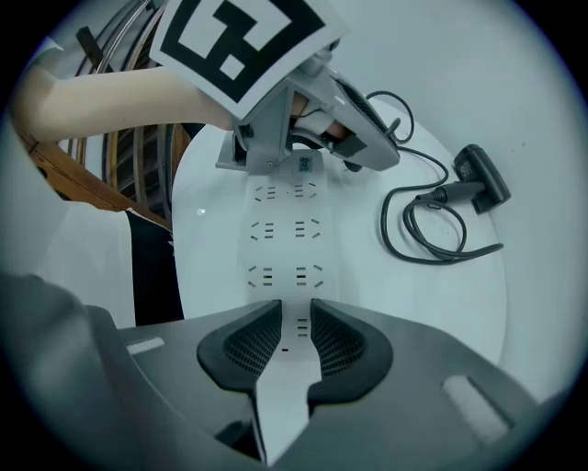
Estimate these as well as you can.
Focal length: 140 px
(1) Point <218, 190> is it farther from camera than the white power strip located at <286, 248>?
Solution: Yes.
(2) Kindly provide the distance between point <299, 255> and point <218, 190>. Report lengths in inches. Roughly is fine. Say it as you would aloud.
Solution: Six inches.
(3) Find the distance between the white power strip located at <286, 248> and point <269, 205>. Report lengths in inches. Roughly is fine. Say it as you would aloud.
Solution: Two inches.
(4) How far off is point <329, 249> from point <220, 240> in inches? Roughly is fine. Say it as you would aloud.
Solution: Five inches.
(5) How far away does point <220, 240> sit from the point where this was shot in inches? Roughly is fine. Say it as you would aloud.
Solution: Six inches.
(6) Which has the lower depth value, point <299, 255> or point <304, 167>?
Solution: Point <299, 255>.
(7) How distant is point <206, 291> from point <304, 167> in inches? Roughly is fine. Say it as you would aloud.
Solution: Seven inches.
(8) 10 inches — is point <329, 249> closer than that to the camera?
Solution: Yes.
